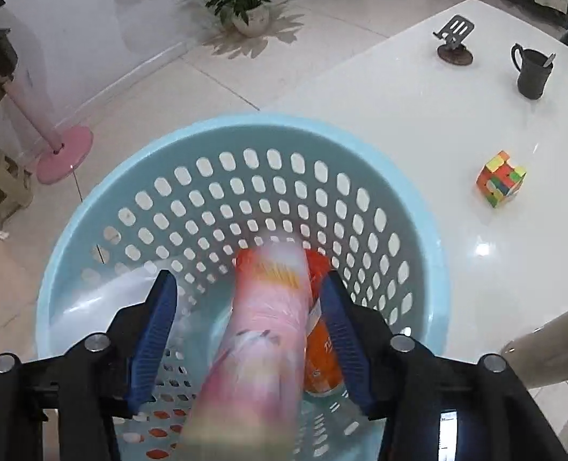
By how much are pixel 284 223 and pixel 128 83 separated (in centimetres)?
165.9

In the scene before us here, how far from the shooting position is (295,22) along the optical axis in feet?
5.167

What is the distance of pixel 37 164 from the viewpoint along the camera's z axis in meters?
1.363

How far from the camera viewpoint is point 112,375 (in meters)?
0.066

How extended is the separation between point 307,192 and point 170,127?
3.908 ft

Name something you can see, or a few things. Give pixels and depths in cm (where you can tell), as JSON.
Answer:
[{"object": "colour cube", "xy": [500, 179], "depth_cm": 40.6}, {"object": "dark mug", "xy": [531, 72]}, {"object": "phone stand", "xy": [456, 37], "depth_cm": 58.3}, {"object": "blurred pink packet", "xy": [252, 350]}, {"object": "orange can", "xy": [319, 361], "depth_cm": 25.6}]

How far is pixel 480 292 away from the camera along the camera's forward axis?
387 mm

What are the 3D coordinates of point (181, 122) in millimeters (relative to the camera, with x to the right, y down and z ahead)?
(-431, -453, 1294)

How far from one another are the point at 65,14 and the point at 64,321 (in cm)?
163.2

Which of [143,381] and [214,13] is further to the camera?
[214,13]

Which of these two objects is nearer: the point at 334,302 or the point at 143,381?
the point at 143,381

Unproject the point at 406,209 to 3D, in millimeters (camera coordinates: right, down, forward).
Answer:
(72, -11, 185)

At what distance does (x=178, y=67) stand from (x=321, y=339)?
169.3cm

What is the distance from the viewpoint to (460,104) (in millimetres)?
553

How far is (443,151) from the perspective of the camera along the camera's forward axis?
506 millimetres

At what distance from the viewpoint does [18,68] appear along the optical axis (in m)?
1.067

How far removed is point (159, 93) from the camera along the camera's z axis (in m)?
1.447

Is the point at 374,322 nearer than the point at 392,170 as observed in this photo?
Yes
